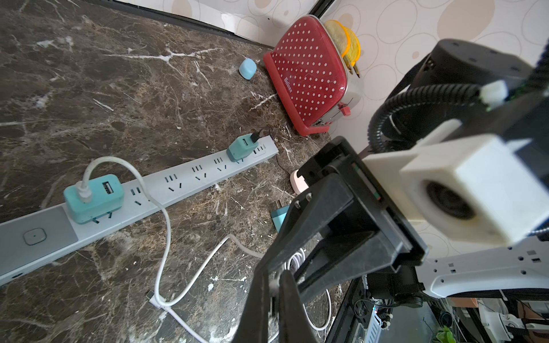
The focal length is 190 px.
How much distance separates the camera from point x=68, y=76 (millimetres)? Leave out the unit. 268
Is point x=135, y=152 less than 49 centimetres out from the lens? Yes
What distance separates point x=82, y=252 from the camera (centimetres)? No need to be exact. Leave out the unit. 21
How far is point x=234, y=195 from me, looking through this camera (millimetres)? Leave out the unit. 366
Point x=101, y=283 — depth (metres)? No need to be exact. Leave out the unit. 0.21
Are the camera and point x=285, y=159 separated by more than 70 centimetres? No
